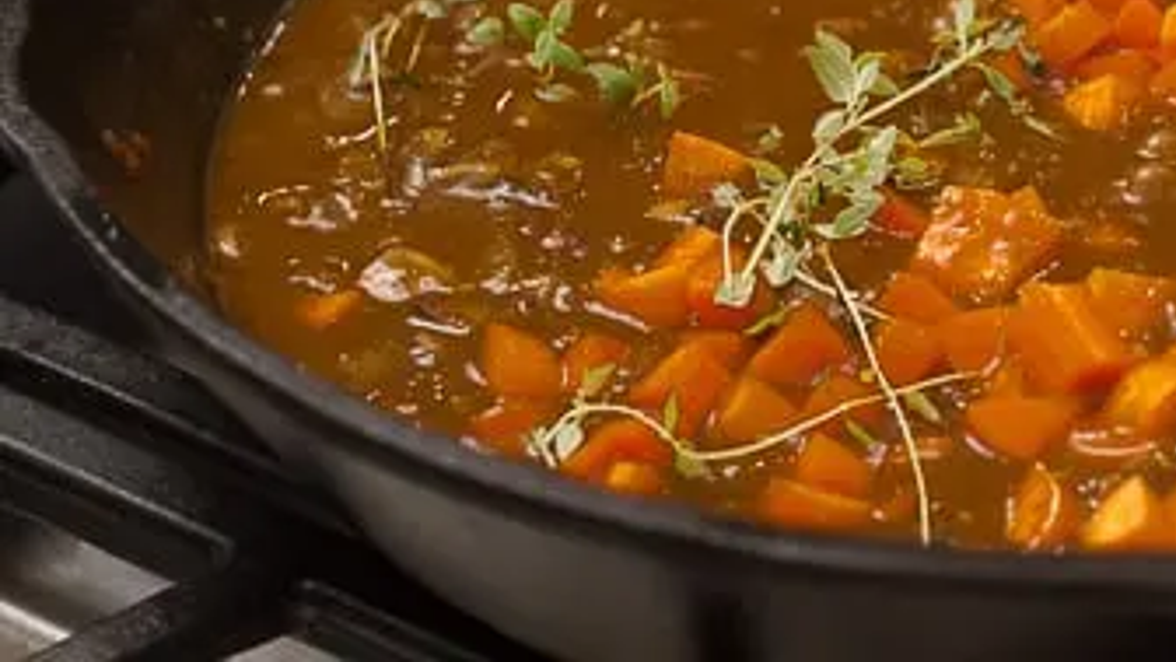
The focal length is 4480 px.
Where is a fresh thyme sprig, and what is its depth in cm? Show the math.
Pixel: (691, 453)
Edge pixels: (530, 439), (974, 376)
Span in the image = √((974 − 530)² + (439 − 376)²) = 448 px
Actual span ≈ 5.9 cm
Depth = focal length × actual span ÷ span in the image = 4480 × 5.9 ÷ 448 = 59.0 cm
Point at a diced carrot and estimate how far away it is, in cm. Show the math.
Pixel: (985, 243)
Edge pixels: (911, 264), (1058, 222)
Span in the image = √((1058 − 911)² + (264 − 222)²) = 153 px
Actual span ≈ 2.1 cm
Depth = focal length × actual span ÷ span in the image = 4480 × 2.1 ÷ 153 = 61.5 cm
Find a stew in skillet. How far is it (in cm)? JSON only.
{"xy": [1121, 169], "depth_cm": 65.3}
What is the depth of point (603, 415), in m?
0.601
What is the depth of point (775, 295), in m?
0.623
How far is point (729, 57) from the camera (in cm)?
68.4
